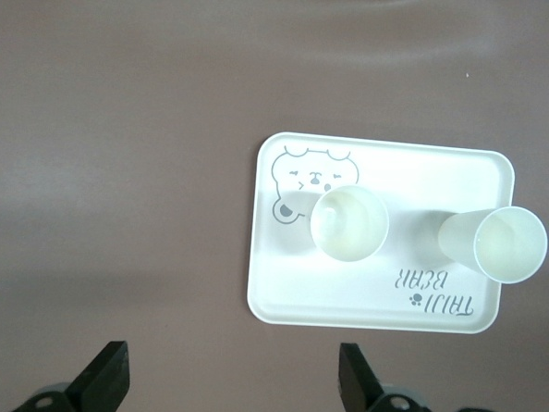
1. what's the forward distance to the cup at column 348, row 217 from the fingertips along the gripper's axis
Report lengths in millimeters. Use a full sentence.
The cup at column 348, row 217 lies ahead of the gripper tips, along the gripper axis, by 266 mm.
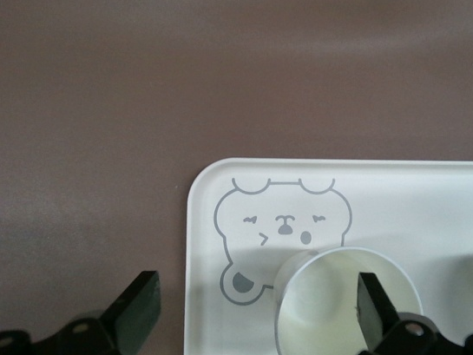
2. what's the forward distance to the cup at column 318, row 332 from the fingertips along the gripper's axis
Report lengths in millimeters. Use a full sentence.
The cup at column 318, row 332 lies ahead of the gripper tips, along the gripper axis, by 69 mm.
